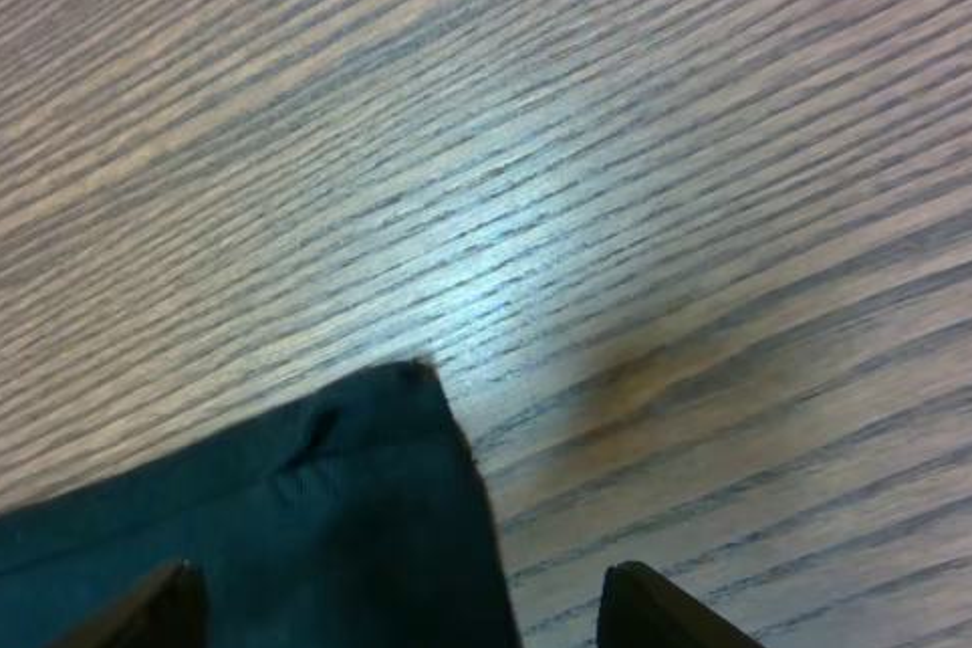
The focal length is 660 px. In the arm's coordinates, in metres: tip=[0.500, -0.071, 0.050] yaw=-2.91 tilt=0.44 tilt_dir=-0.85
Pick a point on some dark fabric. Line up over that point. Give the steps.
Dark fabric: at (319, 507)
Spot straight below the gripper: (455, 498)
Error right in the image ≈ -0.033 m
Error up in the image ≈ -0.005 m
Image right, in the arm's axes = (cos(yaw), sin(yaw)) = (cos(-2.91), sin(-2.91)) = (-0.973, -0.230)
Image up, in the arm's axes = (-sin(yaw), cos(yaw)) = (0.230, -0.973)
Move = error right · image right + error up · image up = -0.033 · (-0.973, -0.230) + (-0.005) · (0.230, -0.973) = (0.031, 0.012) m
Target = tip + move = (0.500, -0.071) + (0.031, 0.012) = (0.531, -0.059) m
Distance to move = √(0.031² + 0.012²) = 0.033 m
Already lined up (within 0.02 m)? 0.033 ≥ 0.02, so no
